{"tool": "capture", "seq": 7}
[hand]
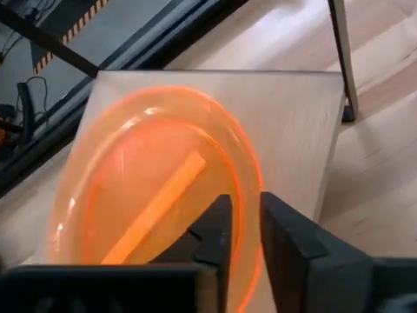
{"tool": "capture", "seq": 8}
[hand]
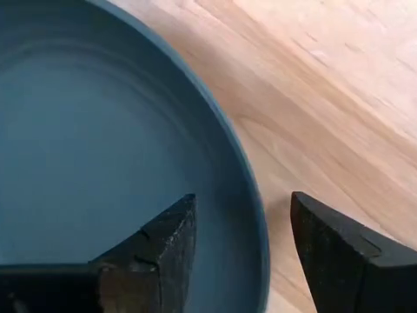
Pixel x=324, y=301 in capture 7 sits 5 cm from the camera.
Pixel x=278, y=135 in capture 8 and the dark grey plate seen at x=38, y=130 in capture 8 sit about 11 cm from each other.
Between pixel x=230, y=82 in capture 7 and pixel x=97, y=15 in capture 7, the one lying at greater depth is pixel x=97, y=15 in capture 7.
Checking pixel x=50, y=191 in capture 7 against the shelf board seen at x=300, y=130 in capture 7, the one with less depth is the shelf board seen at x=300, y=130 in capture 7.
